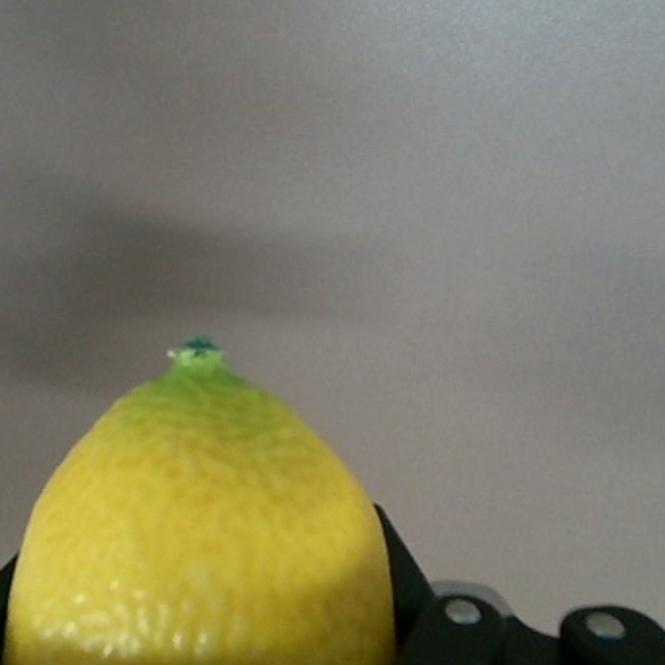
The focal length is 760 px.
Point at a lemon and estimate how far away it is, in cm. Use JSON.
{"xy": [202, 579], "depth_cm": 10.0}
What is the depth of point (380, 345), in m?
0.296
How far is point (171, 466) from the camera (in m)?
0.111
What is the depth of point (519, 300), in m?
0.288
